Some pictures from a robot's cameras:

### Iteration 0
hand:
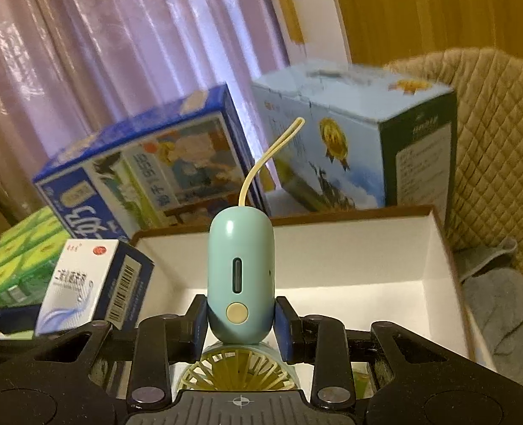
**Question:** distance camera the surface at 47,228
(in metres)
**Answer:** 0.469


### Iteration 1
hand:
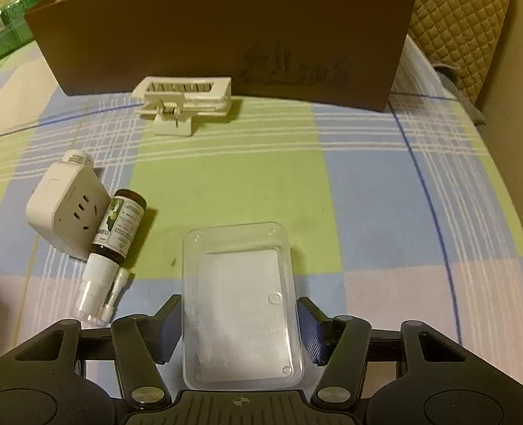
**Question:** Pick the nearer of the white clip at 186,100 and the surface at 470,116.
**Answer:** white clip at 186,100

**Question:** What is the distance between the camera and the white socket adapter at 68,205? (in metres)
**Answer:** 0.150

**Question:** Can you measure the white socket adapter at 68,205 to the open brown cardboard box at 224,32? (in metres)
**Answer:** 0.160

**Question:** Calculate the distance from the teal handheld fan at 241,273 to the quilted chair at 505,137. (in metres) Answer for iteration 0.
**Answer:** 0.534

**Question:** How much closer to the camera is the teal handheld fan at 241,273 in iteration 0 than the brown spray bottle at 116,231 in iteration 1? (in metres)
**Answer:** 0.048


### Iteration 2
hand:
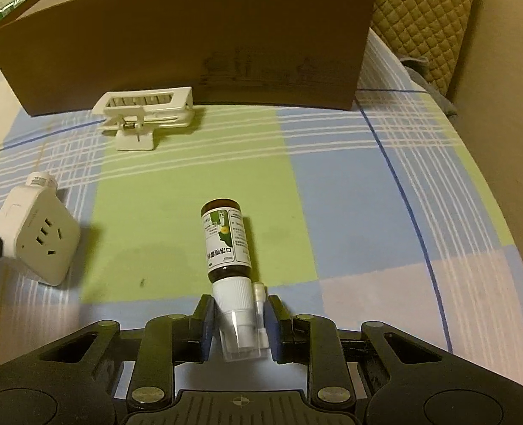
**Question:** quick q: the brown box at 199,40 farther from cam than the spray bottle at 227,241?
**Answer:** Yes.

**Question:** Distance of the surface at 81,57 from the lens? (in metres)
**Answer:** 0.204


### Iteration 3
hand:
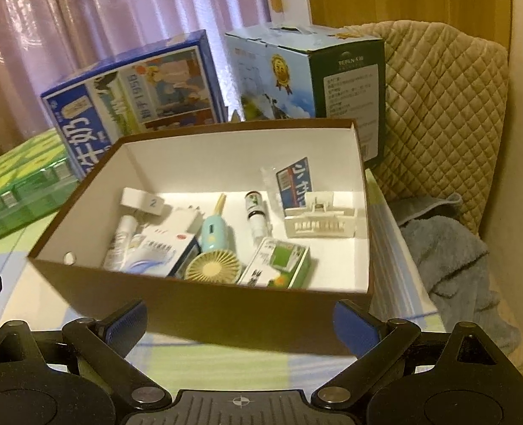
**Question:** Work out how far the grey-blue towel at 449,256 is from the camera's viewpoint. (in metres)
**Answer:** 0.514

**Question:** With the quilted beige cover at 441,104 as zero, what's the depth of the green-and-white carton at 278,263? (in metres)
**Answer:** -0.204

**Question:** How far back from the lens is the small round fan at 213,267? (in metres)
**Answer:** 0.319

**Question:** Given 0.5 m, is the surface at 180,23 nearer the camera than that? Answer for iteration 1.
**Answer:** Yes.

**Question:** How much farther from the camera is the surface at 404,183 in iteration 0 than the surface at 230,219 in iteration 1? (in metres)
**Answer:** 0.075

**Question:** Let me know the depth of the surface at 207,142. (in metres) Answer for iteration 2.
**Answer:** 0.227

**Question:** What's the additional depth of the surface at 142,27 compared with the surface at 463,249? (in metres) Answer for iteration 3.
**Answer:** 0.556

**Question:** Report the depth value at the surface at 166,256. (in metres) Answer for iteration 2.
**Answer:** 0.179

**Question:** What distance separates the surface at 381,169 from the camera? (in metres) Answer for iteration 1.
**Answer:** 0.214

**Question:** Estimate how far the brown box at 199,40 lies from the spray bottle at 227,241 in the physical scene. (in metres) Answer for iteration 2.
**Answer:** 0.147

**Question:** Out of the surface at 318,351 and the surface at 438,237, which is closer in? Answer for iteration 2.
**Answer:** surface at 318,351

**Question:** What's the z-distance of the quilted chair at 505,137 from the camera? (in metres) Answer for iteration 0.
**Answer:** 0.411

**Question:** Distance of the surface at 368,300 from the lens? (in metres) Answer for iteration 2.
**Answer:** 0.163

